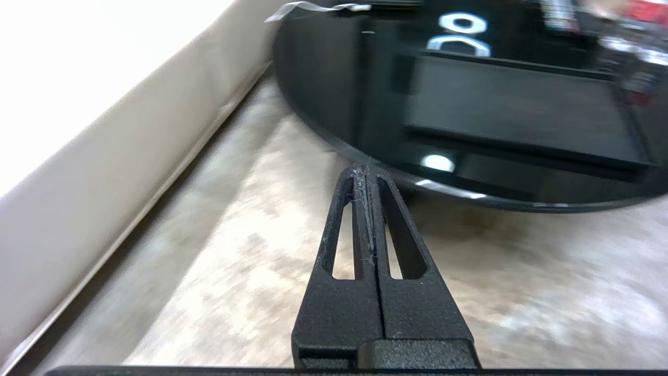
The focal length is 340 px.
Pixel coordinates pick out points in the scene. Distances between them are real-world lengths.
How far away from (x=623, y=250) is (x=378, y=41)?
0.84 meters

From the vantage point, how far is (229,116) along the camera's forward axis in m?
1.30

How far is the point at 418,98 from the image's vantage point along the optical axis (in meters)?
0.61

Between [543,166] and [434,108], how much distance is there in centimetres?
19.5

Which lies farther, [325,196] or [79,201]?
[325,196]

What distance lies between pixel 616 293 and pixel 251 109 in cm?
126.0

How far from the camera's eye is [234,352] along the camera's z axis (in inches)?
29.57

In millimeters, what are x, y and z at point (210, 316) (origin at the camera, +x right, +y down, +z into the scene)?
(-297, 294, 805)

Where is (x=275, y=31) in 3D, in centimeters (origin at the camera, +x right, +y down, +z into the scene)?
(-14.1, -38.2, 79.8)

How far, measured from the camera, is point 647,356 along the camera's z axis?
28.82 inches

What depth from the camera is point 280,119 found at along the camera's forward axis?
1.27 metres

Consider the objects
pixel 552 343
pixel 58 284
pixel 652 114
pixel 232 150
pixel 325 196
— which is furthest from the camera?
pixel 232 150

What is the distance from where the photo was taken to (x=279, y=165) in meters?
1.12

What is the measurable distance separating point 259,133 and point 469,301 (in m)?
0.87

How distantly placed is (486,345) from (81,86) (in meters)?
1.05

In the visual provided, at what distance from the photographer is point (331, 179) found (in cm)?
106.4

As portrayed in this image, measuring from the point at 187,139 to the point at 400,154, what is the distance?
2.253 feet

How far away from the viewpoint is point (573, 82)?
2.113ft

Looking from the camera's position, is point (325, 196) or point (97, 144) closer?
point (97, 144)

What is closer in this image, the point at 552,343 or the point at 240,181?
the point at 552,343

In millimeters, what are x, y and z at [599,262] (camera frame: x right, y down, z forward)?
(683, 181, 873)

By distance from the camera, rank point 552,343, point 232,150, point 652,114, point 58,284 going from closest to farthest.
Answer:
point 652,114, point 58,284, point 552,343, point 232,150

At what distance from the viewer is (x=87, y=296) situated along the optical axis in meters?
0.85
